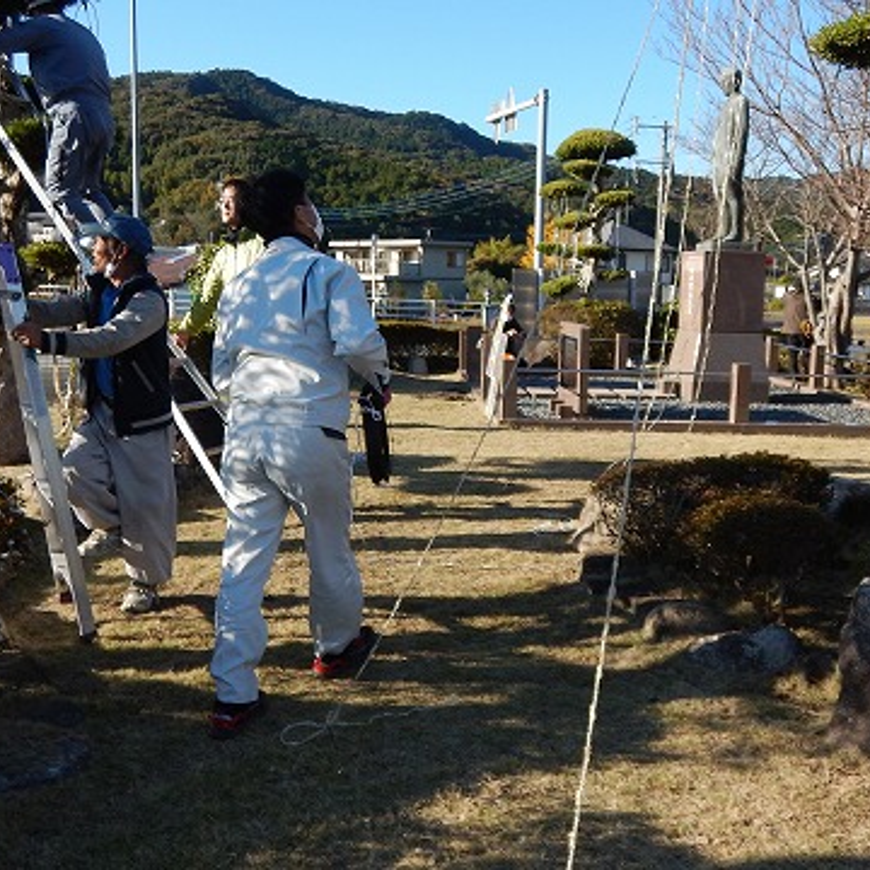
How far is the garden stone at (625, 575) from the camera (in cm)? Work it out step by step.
Opposite edges: (577, 579), (649, 582)
Actual span ≈ 37.0 cm
Span in pixels = √((649 - 577)² + (582 - 579)²) = 72 px
Focal length ≈ 1140 px
Depth = focal length · actual span / span in pixels = 1140 · 37.0 / 72 = 585.8 cm
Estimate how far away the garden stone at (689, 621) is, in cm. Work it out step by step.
Opposite edges: (640, 631), (727, 620)
Actual span ≈ 38.7 cm
Span in pixels = √((727 - 640)² + (631 - 620)²) = 88 px
Depth = focal length · actual span / span in pixels = 1140 · 38.7 / 88 = 501.3 cm
